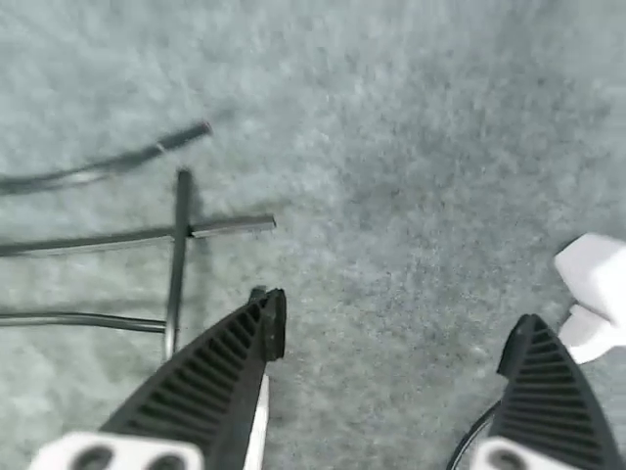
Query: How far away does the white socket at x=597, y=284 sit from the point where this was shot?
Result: ~181 mm
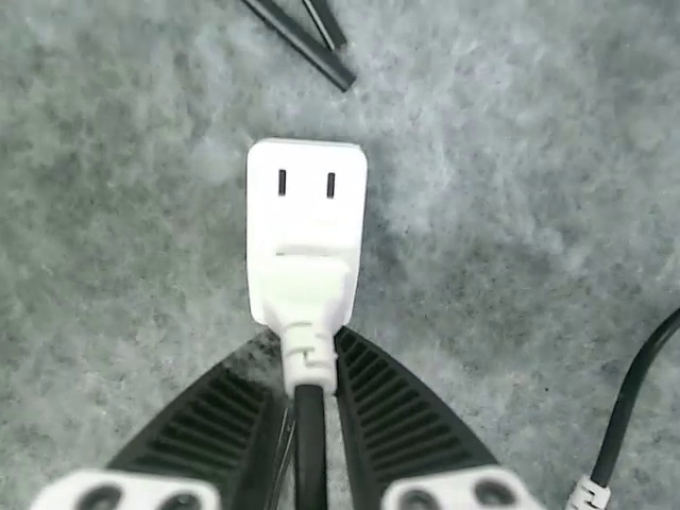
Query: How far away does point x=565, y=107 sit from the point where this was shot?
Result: ~138 mm
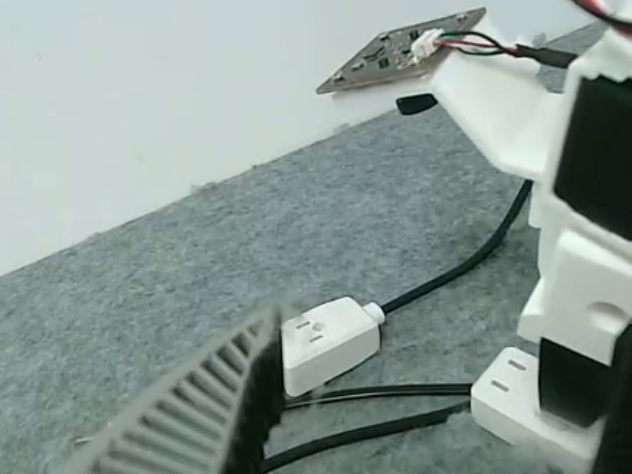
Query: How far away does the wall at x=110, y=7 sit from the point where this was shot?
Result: ~413 mm
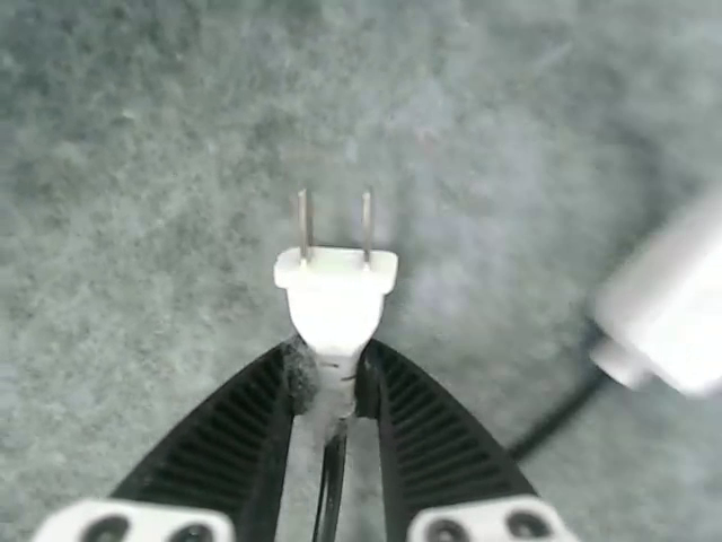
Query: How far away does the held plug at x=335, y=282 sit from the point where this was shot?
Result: ~103 mm
